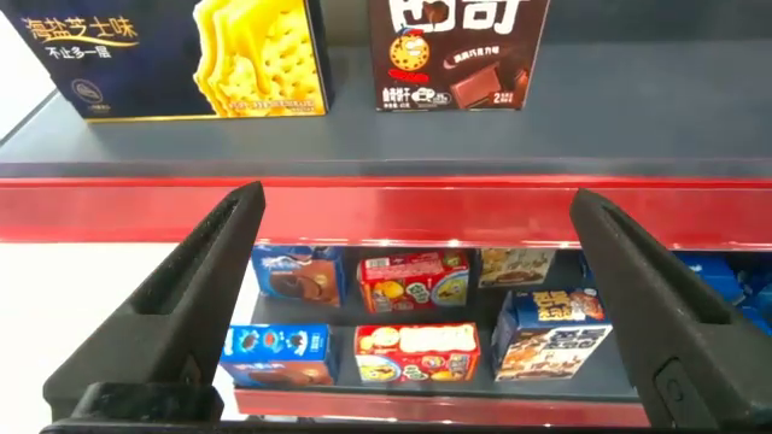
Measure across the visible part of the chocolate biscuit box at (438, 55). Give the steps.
True size ≈ 8.6 cm
Endpoints: (372, 55), (536, 55)
Apparent size = 536 − 372 = 164 px
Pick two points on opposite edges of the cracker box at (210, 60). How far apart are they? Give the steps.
True size ≈ 15.1 cm
Endpoints: (40, 60), (326, 60)
Apparent size = 326 − 40 = 286 px
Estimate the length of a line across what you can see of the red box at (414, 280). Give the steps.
True size ≈ 13.7 cm
Endpoints: (361, 285), (468, 276)
Apparent size = √((468 − 361)² + (285 − 276)²) = 107 px
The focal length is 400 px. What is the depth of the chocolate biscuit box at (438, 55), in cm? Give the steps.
Depth = focal length × true size / apparent size = 400 × 8.6 / 164 = 21.0 cm
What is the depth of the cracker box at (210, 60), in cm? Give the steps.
Depth = focal length × true size / apparent size = 400 × 15.1 / 286 = 21.1 cm
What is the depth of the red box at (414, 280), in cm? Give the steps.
Depth = focal length × true size / apparent size = 400 × 13.7 / 107 = 51.2 cm
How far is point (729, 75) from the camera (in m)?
0.25
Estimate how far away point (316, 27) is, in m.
0.21
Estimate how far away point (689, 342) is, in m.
0.08
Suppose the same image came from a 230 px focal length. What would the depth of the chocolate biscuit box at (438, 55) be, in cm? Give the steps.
Depth = focal length × true size / apparent size = 230 × 8.6 / 164 = 12.1 cm
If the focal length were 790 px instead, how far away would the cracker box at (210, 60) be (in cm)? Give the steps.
Depth = focal length × true size / apparent size = 790 × 15.1 / 286 = 41.7 cm
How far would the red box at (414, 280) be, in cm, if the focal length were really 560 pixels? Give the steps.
Depth = focal length × true size / apparent size = 560 × 13.7 / 107 = 71.7 cm
